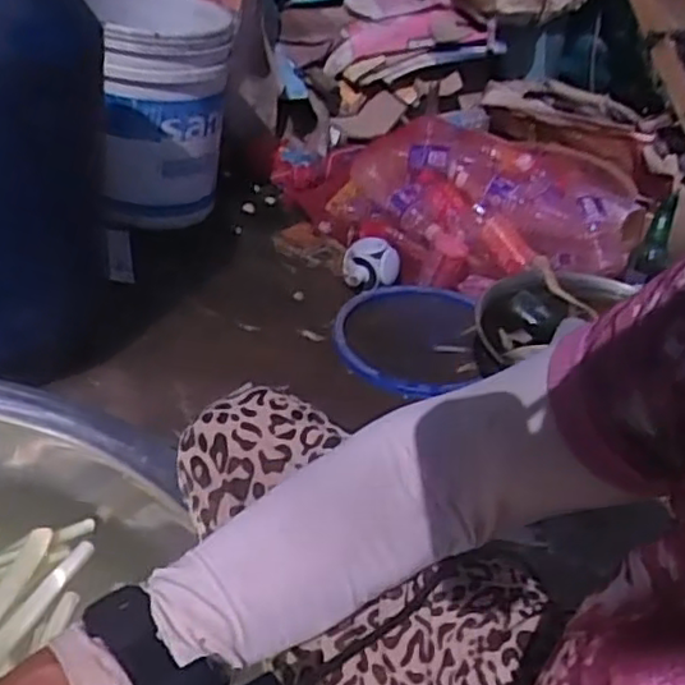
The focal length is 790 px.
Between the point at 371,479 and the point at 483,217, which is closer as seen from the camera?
the point at 371,479

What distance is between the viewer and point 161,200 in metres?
1.545

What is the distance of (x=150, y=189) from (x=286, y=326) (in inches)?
16.07

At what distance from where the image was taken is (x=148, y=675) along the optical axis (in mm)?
332

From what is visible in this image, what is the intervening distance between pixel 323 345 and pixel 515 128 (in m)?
0.849

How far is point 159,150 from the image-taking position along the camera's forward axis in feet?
4.838

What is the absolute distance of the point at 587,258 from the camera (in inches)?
56.27

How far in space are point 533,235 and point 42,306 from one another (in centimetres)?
82.7

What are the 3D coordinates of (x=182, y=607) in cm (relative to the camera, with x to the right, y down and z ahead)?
(-7.2, 11.8, 35.3)

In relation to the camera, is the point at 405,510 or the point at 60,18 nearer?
the point at 405,510

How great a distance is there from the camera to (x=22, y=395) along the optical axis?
30.68 inches

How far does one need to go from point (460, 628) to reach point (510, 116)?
5.391ft

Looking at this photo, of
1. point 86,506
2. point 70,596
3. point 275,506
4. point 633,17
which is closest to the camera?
point 275,506

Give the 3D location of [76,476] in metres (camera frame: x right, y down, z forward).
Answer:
(-0.272, 0.136, 0.811)

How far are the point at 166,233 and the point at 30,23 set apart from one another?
2.237 feet

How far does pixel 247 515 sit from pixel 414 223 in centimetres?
113.7

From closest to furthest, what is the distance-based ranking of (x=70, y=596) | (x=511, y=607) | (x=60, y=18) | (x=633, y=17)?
(x=511, y=607) → (x=70, y=596) → (x=60, y=18) → (x=633, y=17)

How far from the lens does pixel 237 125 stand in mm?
1817

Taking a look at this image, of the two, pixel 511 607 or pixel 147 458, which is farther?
pixel 147 458

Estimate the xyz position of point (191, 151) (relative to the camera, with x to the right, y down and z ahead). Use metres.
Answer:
(-0.285, -0.360, 1.509)

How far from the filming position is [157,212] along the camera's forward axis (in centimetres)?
155.0

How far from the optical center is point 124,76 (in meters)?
1.343

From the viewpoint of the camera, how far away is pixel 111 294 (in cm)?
127.1
